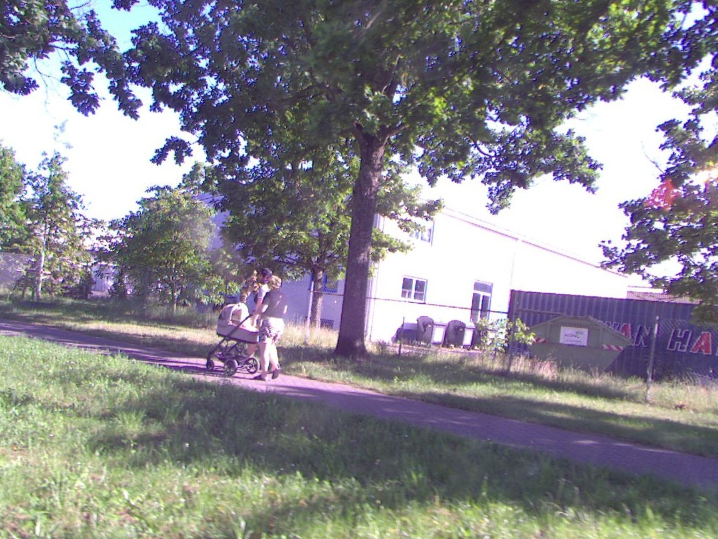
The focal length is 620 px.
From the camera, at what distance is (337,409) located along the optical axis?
23.9 ft

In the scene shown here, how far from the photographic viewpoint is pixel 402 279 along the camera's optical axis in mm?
28948

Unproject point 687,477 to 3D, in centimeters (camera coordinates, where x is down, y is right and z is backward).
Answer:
(206, 337, -626)

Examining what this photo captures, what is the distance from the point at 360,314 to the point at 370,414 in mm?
6143

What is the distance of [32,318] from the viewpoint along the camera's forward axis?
53.5 ft

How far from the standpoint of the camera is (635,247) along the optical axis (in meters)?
14.9

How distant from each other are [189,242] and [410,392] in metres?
17.9

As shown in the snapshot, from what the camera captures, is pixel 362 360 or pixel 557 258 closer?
pixel 362 360

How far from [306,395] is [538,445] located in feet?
11.0

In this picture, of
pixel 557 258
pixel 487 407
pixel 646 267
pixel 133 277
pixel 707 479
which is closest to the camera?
pixel 707 479

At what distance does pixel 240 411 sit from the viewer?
6964 mm

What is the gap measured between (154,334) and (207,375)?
21.2ft

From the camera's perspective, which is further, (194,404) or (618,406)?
(618,406)

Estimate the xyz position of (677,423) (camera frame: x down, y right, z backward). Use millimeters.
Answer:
(2383, 5109, -9835)

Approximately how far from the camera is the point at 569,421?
29.0 feet

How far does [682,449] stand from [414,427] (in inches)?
147

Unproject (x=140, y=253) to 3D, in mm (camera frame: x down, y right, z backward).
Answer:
(-612, -9109, -25731)

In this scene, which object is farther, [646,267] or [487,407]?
[646,267]

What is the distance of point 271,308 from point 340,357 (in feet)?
11.6

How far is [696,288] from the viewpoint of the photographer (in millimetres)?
13524

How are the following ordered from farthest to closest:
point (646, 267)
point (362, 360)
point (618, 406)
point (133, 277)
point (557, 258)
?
1. point (557, 258)
2. point (133, 277)
3. point (646, 267)
4. point (362, 360)
5. point (618, 406)

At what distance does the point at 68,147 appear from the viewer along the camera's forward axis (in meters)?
19.7

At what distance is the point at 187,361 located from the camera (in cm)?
1122
